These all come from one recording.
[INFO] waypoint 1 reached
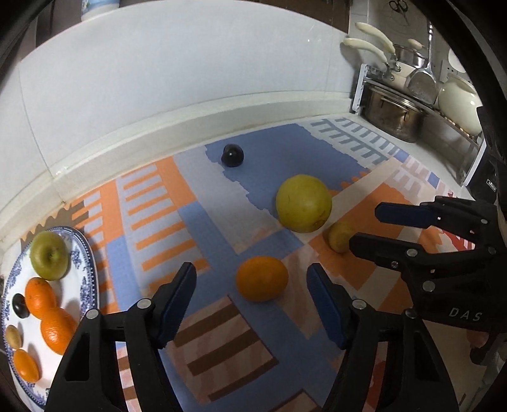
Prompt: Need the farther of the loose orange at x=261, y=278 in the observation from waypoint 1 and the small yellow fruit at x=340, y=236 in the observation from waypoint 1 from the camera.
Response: the small yellow fruit

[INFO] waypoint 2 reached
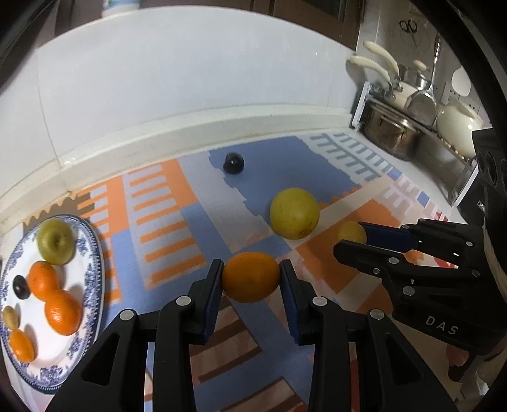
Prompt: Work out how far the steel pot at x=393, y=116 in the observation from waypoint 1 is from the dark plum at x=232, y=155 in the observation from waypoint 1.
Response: approx. 452 millimetres

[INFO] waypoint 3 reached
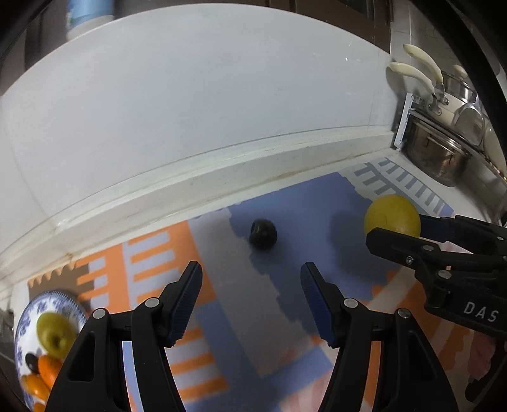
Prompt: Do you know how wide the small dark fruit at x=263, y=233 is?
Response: approx. 28 millimetres

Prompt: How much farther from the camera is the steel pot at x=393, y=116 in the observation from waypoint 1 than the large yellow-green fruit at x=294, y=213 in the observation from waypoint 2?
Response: 186 millimetres

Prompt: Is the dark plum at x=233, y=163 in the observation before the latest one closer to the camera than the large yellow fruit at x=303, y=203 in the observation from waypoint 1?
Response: no

